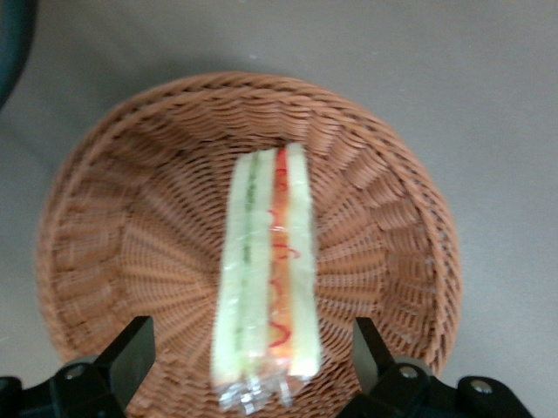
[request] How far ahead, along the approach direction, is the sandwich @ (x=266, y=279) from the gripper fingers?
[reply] 0.014 m
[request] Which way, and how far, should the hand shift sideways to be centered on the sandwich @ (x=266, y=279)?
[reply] right by 0.004 m
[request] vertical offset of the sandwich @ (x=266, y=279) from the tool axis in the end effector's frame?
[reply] up by 0.017 m
